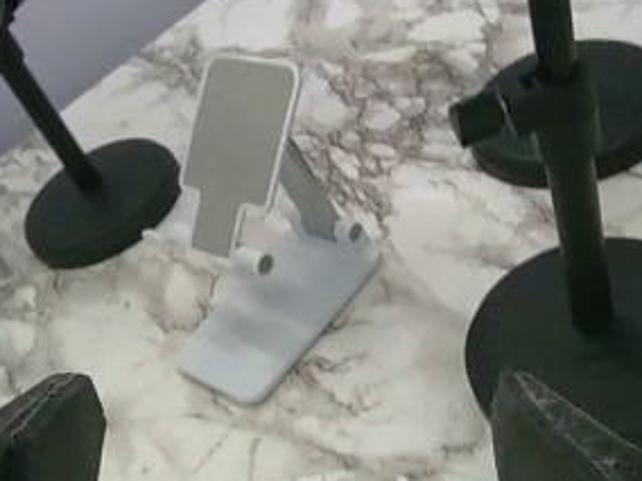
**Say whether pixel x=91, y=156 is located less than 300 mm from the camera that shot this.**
no

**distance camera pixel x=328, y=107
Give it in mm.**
590 mm

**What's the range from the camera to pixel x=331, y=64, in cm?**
63 cm

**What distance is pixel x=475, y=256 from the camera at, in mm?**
442 mm

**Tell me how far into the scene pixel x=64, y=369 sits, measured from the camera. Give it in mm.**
494 mm

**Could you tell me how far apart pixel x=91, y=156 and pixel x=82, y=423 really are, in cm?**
50 cm

